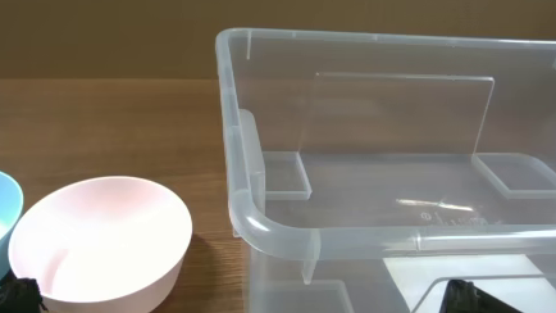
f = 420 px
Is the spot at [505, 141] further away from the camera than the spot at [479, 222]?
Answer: yes
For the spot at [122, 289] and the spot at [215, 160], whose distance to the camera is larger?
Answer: Looks like the spot at [215, 160].
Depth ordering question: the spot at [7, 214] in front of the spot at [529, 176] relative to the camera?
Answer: yes
